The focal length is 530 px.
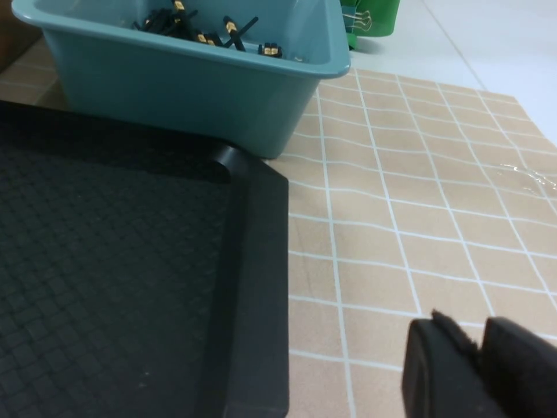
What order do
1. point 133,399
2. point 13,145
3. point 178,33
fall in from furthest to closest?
1. point 178,33
2. point 13,145
3. point 133,399

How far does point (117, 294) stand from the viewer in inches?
11.94

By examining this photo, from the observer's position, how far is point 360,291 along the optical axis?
360 mm

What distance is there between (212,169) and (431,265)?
0.188 m

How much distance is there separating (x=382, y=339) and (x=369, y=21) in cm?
57.6

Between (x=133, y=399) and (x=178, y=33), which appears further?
(x=178, y=33)

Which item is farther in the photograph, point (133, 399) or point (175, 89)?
point (175, 89)

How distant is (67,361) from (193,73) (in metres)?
0.231

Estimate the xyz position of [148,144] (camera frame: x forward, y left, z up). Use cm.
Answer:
(43.1, 10.6, 5.3)

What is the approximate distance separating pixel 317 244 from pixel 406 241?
77mm

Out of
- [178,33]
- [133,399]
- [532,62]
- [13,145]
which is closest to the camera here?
[133,399]

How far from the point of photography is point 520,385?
0.085 meters

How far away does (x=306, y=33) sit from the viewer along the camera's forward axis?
60.3 centimetres

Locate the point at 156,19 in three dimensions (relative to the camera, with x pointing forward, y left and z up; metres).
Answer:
(0.653, 0.150, 0.234)

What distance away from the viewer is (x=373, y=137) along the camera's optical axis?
55.7cm

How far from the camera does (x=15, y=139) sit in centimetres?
41.0

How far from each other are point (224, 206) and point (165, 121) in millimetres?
102

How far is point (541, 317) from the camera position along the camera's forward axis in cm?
38.0

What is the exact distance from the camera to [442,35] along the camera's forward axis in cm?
95.0

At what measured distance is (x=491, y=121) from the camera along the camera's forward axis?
65.9cm

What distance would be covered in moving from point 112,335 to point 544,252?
0.356 m

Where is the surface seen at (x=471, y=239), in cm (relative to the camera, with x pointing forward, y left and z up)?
(44.0, -16.0, -2.5)

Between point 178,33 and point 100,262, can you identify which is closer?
point 100,262
